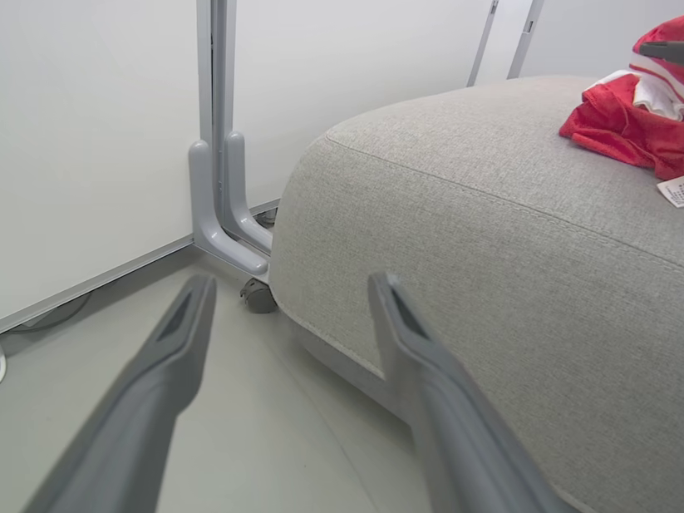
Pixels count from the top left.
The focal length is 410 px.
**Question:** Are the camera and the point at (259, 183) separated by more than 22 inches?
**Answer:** yes

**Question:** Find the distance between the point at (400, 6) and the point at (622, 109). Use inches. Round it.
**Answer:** 28 inches

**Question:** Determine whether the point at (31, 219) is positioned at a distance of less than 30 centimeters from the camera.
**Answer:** no

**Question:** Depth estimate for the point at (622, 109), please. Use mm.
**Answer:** 363 millimeters

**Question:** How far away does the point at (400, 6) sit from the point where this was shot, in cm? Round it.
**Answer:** 92 centimeters

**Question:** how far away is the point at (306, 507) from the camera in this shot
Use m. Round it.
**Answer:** 0.44 meters

